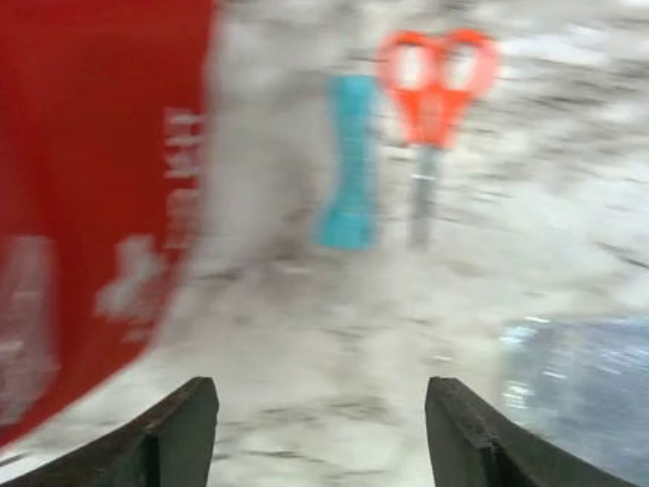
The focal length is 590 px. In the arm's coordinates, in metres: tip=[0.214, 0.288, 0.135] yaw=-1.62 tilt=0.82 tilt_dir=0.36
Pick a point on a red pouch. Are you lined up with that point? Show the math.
Red pouch: pixel (39, 115)
Where the gripper would land, going straight down: (434, 322)
Error right in the image ~ -0.078 m
Error up in the image ~ 0.071 m
Image right, in the arm's axes = (cos(yaw), sin(yaw)) = (cos(-1.62), sin(-1.62)) = (-0.049, -0.999)
Image up, in the arm's axes = (-sin(yaw), cos(yaw)) = (0.999, -0.049)
Move = error right * image right + error up * image up = -0.078 * (-0.049, -0.999) + 0.071 * (0.999, -0.049) = (0.075, 0.074) m
New position = tip + move = (0.214, 0.288) + (0.075, 0.074) = (0.289, 0.362) m
Distance to move = sqrt(0.075**2 + 0.074**2) = 0.105 m
Lined up (within 0.02 m)? 0.105 >= 0.02, so no
